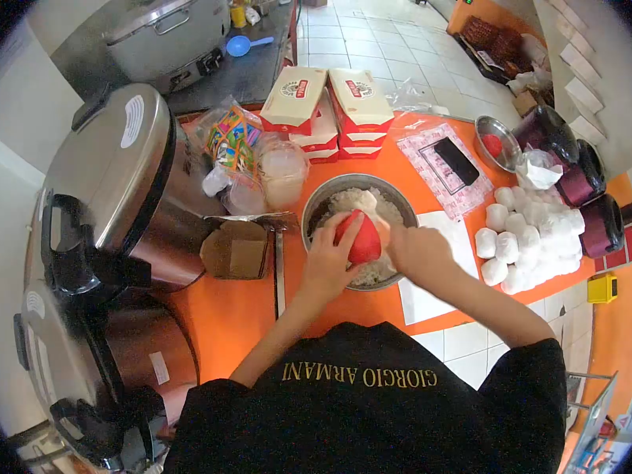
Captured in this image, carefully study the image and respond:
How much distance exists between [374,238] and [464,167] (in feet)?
1.76

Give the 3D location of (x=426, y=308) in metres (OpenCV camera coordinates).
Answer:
(0.278, 0.180, 0.547)

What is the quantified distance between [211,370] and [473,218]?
36.33 inches

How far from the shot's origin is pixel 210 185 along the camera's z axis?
0.43m

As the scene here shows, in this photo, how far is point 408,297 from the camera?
1.847ft

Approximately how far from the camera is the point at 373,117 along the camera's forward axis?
457 mm

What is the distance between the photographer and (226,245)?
21.96 inches

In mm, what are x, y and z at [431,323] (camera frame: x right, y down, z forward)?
(294, 222, 540)

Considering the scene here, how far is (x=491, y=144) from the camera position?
2.146 feet

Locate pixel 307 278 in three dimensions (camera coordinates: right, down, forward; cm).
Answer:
(-1.3, 6.3, 35.9)

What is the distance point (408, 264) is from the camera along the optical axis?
0.998 ft

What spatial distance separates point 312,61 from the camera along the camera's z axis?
2.03 m

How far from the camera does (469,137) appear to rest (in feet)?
2.24

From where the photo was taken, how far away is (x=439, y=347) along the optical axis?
131.7cm
